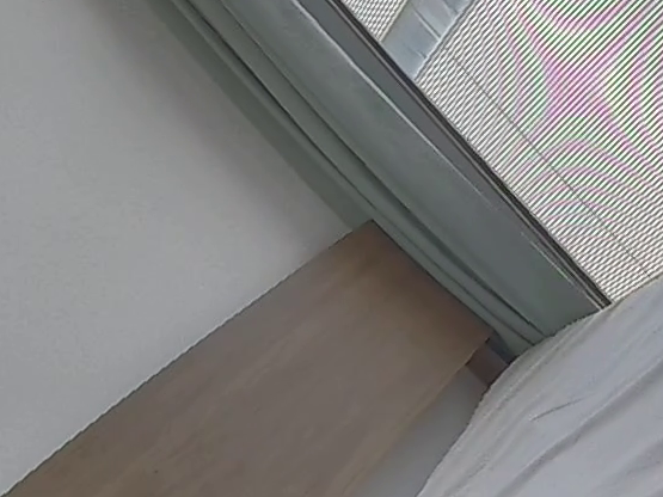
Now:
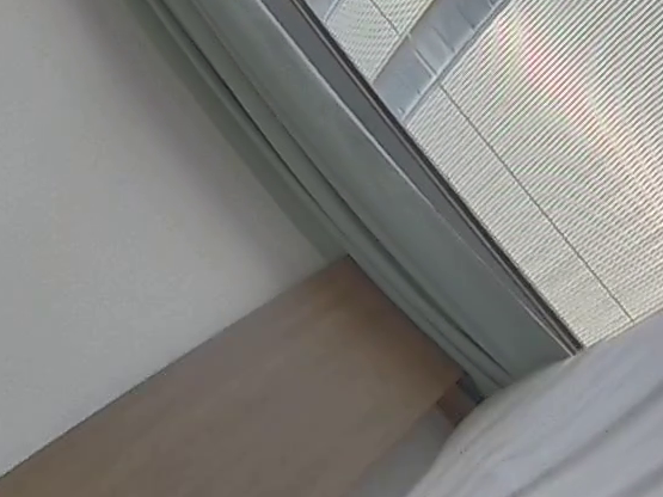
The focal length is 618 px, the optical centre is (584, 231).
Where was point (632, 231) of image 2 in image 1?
[656, 182]
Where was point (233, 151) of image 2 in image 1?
[250, 123]
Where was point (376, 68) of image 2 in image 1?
[382, 33]
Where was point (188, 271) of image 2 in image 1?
[214, 246]
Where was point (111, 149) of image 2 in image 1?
[128, 130]
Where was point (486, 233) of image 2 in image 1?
[509, 191]
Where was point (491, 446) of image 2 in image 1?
[527, 401]
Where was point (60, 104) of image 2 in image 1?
[73, 88]
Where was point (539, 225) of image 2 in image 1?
[562, 180]
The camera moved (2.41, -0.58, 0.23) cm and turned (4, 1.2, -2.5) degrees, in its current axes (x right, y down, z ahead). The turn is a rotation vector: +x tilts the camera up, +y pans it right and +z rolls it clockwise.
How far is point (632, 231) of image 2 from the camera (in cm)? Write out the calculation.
In image 1: (656, 182)
Lens distortion: small
Without the rotation = (656, 182) rotated by (-4, -1.2, 2.5) degrees = (644, 228)
Shift in x = 644 - 632 = 12 px
Pixels from centre = 644 - 584 = 60 px
Depth = (focal length × move right - pixels from centre × move ahead) / shift = (618 × 2.41 - 60 × 0.23) / 12 = (1489.38 - 13.8) / 12 = 1475.58 / 12 = 123.0 cm
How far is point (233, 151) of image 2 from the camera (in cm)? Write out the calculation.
In image 1: (250, 123)
Lens distortion: too large to triangulate
Depth by eye ≈ 140.2 cm
